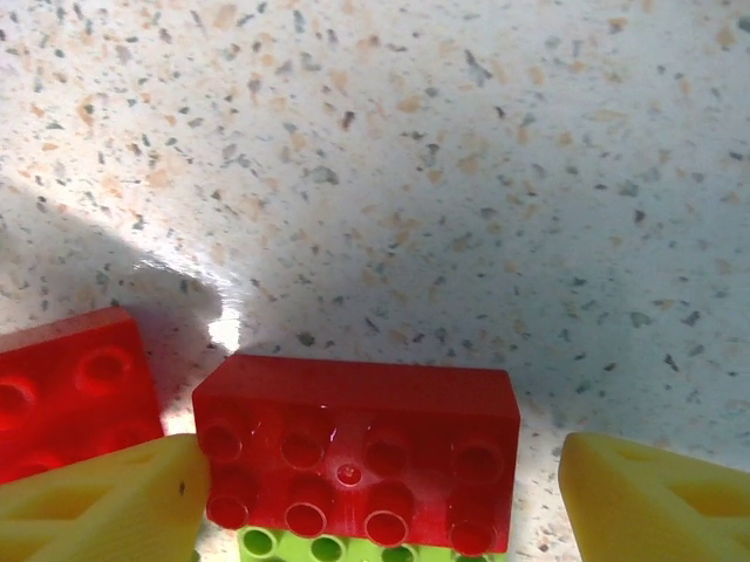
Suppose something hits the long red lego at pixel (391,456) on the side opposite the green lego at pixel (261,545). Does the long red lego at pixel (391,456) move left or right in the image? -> Left
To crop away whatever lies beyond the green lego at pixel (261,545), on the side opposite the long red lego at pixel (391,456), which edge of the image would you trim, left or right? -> Left
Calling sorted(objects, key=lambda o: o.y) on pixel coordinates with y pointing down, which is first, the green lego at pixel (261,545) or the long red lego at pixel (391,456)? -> The long red lego
